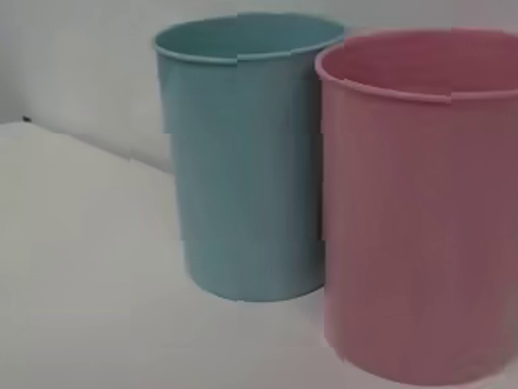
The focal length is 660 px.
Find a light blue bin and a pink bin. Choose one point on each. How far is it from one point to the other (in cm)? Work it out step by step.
Light blue bin: at (243, 116), depth ≈ 49.5 cm
Pink bin: at (436, 179), depth ≈ 39.7 cm
Difference in the image plane ≈ 12.5 cm
Depth difference = 49.5 - 39.7 = 9.8 cm
Total distance = sqrt(difference in the image plane^2 + depth difference^2) = sqrt(12.5^2 + 9.8^2) = 15.9 cm
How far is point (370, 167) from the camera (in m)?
0.415
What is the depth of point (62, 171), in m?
0.886
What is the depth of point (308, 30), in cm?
58.7
